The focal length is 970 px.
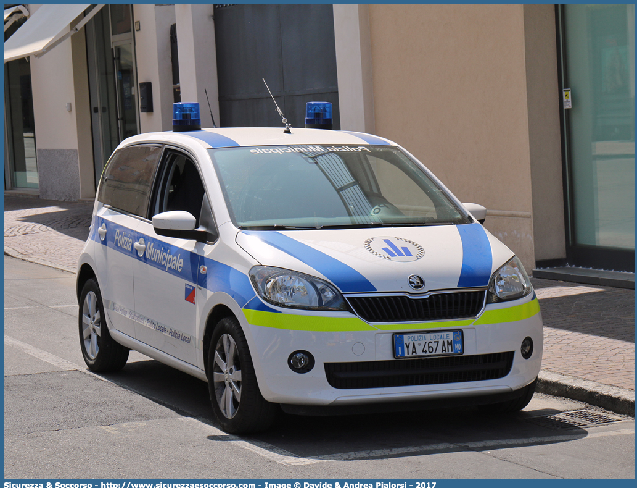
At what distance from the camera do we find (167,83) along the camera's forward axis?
18302mm

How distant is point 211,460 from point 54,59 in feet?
63.2

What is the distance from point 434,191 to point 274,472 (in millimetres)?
2402

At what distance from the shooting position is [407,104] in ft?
40.6

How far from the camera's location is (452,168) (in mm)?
11655

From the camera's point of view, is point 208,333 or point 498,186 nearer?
point 208,333

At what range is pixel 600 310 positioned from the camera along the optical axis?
853 cm

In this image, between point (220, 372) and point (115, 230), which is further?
point (115, 230)

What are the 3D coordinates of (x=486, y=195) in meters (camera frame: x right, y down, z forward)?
(1.94, -0.56, 11.19)

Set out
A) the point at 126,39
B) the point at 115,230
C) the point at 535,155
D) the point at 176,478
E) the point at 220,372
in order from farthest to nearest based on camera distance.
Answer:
the point at 126,39 → the point at 535,155 → the point at 115,230 → the point at 220,372 → the point at 176,478

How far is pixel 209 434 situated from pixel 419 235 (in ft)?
5.34

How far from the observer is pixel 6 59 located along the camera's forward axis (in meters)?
19.6

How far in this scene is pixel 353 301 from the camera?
4.98 meters

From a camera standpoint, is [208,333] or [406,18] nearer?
[208,333]

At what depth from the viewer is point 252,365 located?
16.7 ft

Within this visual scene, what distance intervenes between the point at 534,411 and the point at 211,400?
1954 millimetres

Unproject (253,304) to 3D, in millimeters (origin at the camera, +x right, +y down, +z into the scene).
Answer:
(-338, 313, 5063)

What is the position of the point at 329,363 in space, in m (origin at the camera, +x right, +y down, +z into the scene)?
(0.06, 0.61, 4.96)

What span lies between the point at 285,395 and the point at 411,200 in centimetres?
175

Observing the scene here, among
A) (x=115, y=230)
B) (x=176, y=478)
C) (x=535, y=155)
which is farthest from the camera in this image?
(x=535, y=155)

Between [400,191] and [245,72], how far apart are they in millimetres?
10639

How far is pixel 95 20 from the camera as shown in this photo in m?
21.0

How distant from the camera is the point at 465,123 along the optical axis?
1140 cm
